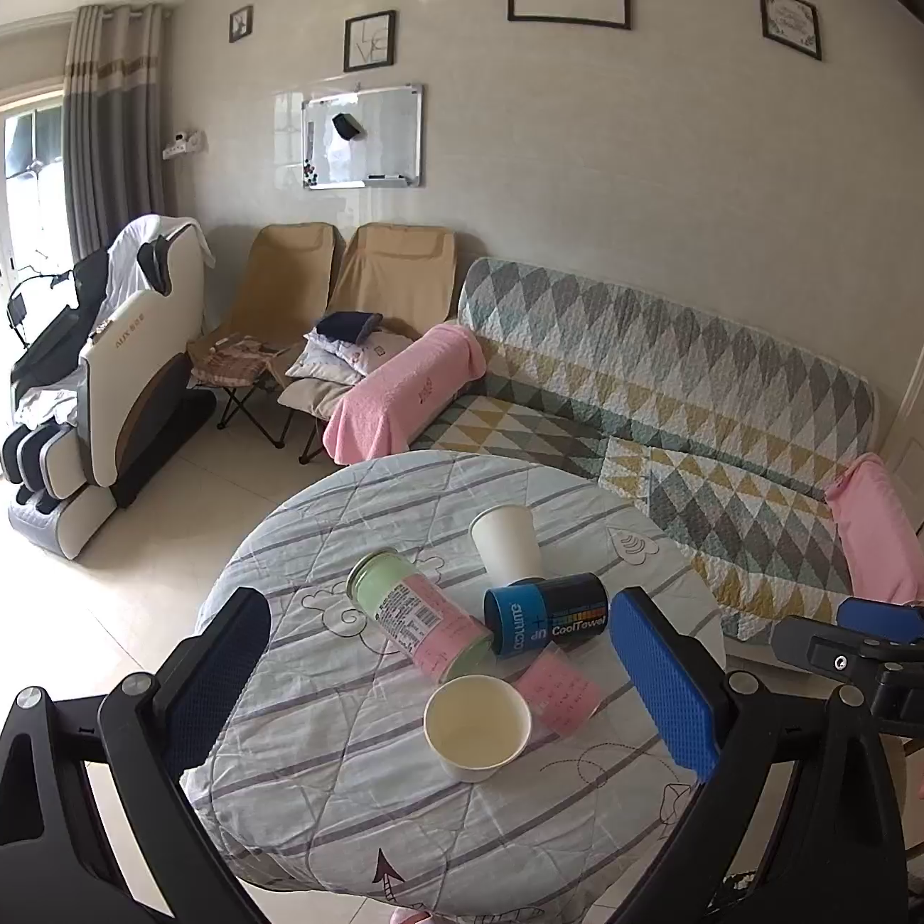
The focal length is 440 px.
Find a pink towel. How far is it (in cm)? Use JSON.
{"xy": [393, 406], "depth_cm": 106.0}
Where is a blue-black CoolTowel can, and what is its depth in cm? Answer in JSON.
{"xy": [527, 617], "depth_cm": 36.0}
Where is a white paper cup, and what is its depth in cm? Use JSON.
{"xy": [475, 720], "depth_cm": 27.5}
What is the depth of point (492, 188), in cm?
132.1
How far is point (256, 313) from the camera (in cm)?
186.3
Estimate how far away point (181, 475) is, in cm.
164.1
